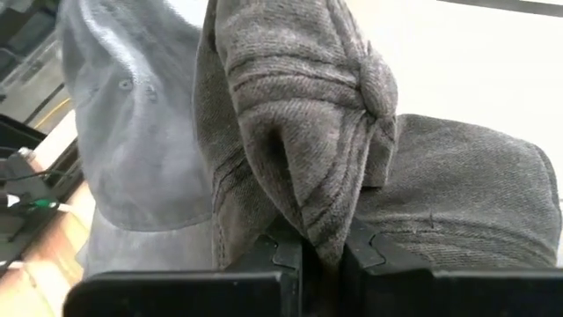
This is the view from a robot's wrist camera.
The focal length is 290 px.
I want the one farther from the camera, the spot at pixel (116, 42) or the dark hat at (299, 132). the spot at pixel (116, 42)
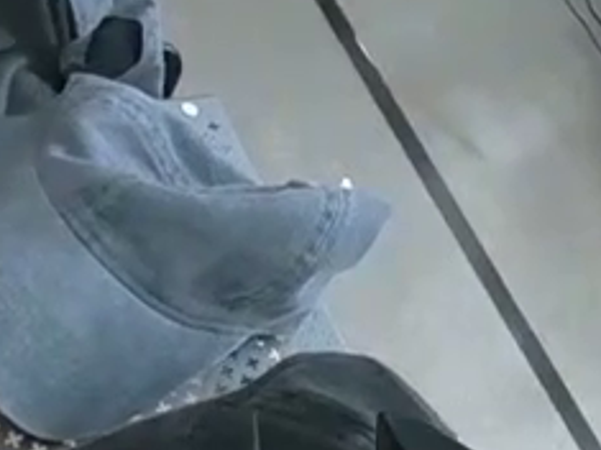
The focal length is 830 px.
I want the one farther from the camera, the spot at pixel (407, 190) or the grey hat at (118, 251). the spot at pixel (407, 190)
